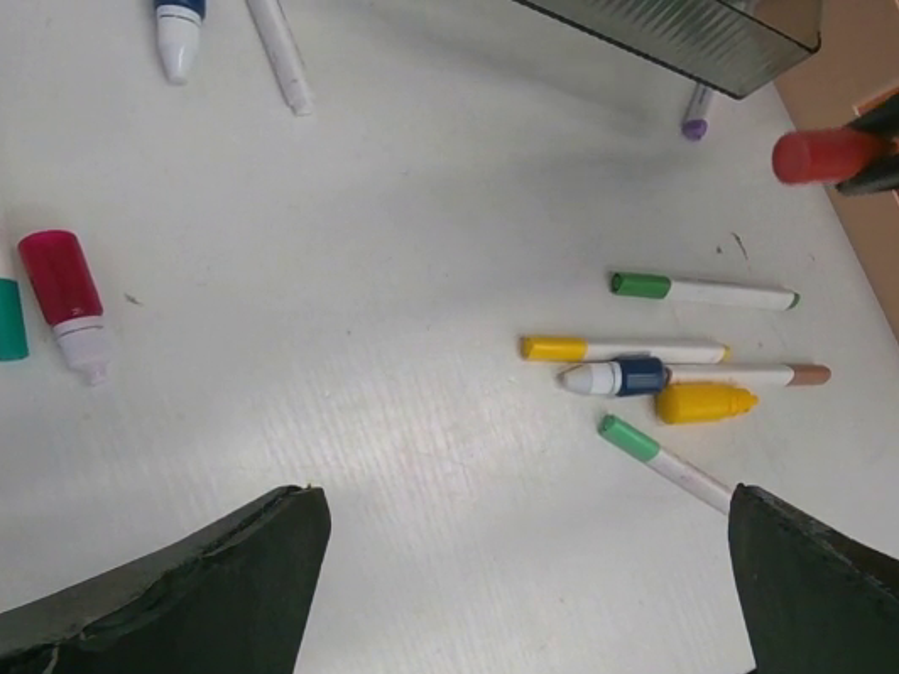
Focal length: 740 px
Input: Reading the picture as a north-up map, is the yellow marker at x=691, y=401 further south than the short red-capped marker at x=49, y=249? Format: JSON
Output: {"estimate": "yes"}
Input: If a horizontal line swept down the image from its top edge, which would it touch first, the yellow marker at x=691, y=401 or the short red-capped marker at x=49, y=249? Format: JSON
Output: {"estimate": "the short red-capped marker"}
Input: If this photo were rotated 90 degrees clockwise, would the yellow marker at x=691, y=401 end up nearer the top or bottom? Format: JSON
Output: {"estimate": "bottom"}
